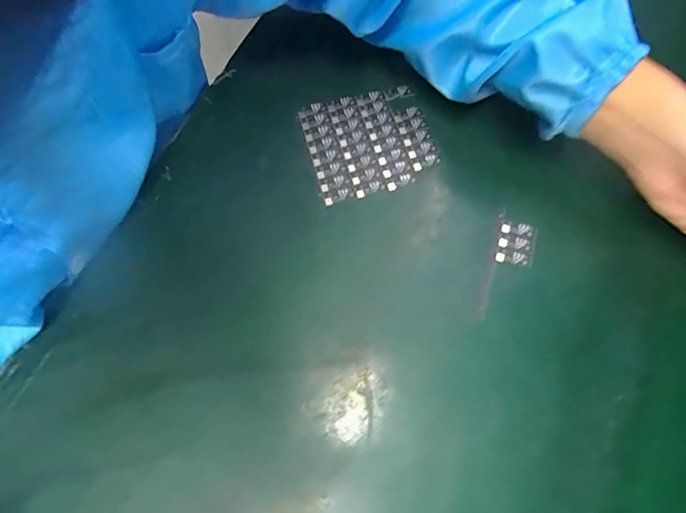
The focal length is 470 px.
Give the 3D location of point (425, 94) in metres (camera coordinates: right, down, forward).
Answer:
(0.071, -0.140, 0.402)

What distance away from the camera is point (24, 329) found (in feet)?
0.994

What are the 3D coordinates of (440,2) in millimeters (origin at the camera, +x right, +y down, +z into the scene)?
(72, -188, 346)

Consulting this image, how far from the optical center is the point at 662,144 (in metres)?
0.289

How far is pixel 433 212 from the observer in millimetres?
360

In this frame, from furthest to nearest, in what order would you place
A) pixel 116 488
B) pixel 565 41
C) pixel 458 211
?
pixel 458 211
pixel 565 41
pixel 116 488

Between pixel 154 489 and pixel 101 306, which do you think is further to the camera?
pixel 101 306

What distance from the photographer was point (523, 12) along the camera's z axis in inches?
12.44

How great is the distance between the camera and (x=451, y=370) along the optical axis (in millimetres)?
323

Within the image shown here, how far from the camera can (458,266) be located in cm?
34.5

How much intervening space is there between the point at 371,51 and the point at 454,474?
35.3 cm

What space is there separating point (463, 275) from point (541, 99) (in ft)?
0.433

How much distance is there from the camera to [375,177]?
14.37 inches

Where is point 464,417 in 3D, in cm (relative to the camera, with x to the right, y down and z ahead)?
(8.1, 10.7, 31.1)

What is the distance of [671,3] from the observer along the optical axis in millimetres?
588

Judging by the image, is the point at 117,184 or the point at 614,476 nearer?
the point at 614,476

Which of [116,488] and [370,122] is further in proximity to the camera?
[370,122]

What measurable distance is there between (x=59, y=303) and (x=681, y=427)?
413mm

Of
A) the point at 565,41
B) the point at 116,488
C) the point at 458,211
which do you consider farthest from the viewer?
the point at 458,211

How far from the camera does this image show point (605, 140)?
32.0 cm

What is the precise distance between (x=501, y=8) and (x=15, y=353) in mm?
403

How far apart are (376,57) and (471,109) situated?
0.100 meters

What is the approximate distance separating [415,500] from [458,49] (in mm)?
319
